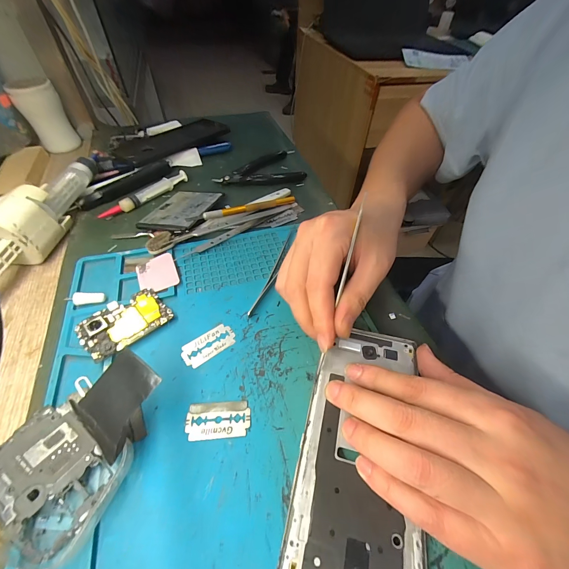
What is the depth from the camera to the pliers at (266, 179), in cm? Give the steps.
Edge pixels: (214, 180), (306, 174)
Physical size across the view ≈ 13.2 cm
Apparent size = √((306 - 214)² + (180 - 174)²) = 92 px
Focal length ≈ 280 px
Depth = focal length · physical size / apparent size = 280 · 13.2 / 92 = 40.2 cm
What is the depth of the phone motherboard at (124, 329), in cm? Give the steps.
Edge pixels: (82, 347), (161, 299)
Physical size across the view ≈ 7.5 cm
Apparent size = √((161 - 82)² + (347 - 299)²) = 92 px
Depth = focal length · physical size / apparent size = 280 · 7.5 / 92 = 22.8 cm
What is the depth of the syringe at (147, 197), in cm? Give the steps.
Edge pixels: (99, 218), (186, 175)
Physical size across the view ≈ 11.9 cm
Apparent size = √((186 - 99)² + (218 - 175)²) = 97 px
Depth = focal length · physical size / apparent size = 280 · 11.9 / 97 = 34.4 cm
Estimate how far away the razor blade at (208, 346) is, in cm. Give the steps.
Edge pixels: (183, 360), (233, 331)
Physical size across the view ≈ 4.6 cm
Apparent size = √((233 - 183)² + (360 - 331)²) = 58 px
Depth = focal length · physical size / apparent size = 280 · 4.6 / 58 = 22.2 cm
